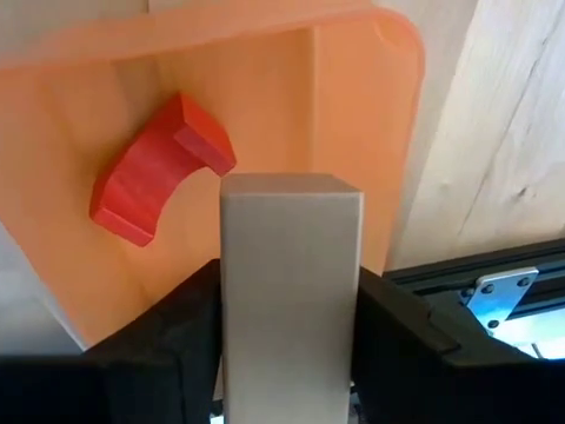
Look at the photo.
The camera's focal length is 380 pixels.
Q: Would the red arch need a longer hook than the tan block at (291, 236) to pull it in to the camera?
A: yes
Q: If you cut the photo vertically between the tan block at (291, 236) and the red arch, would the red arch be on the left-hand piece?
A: yes
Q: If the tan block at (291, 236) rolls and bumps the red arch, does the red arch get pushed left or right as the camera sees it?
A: left
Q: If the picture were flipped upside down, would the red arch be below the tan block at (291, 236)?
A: yes
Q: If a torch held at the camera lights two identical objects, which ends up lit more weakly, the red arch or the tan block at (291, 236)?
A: the red arch
